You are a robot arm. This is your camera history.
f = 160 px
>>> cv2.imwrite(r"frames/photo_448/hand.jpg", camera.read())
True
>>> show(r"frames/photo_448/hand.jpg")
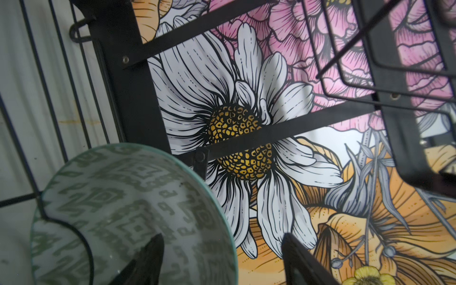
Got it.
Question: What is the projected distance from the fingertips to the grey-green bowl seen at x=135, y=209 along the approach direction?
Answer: about 3.5 centimeters

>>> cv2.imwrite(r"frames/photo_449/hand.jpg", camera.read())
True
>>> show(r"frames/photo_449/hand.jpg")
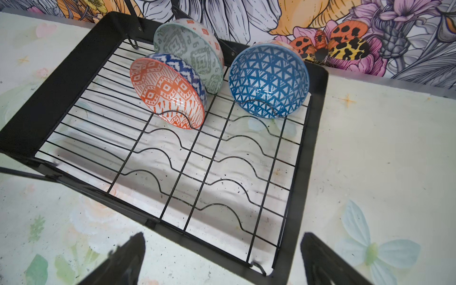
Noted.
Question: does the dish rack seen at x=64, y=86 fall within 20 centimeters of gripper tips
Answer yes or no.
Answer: no

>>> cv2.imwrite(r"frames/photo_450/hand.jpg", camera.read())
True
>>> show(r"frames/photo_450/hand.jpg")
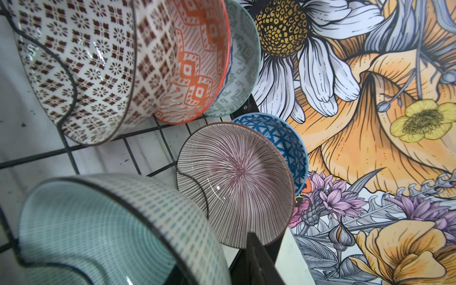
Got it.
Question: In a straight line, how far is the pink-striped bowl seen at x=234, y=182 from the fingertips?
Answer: about 10.0 centimeters

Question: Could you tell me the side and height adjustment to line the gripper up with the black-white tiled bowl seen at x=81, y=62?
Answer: left by 11.1 centimeters, then up by 9.0 centimeters

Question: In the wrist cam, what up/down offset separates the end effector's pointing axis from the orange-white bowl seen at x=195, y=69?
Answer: up by 8.4 centimeters

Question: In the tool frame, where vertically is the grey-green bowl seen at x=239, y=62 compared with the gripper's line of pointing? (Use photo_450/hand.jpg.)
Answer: up by 9.1 centimeters

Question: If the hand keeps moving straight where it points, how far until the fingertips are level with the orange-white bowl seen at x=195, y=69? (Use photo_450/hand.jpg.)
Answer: about 14.2 centimeters

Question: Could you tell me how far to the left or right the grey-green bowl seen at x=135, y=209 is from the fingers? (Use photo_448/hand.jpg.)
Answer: left by 7.0 centimeters

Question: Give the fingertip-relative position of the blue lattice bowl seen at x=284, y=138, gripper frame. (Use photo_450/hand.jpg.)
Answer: right by 8.1 centimeters, then up by 0.8 centimeters, then forward by 12.9 centimeters

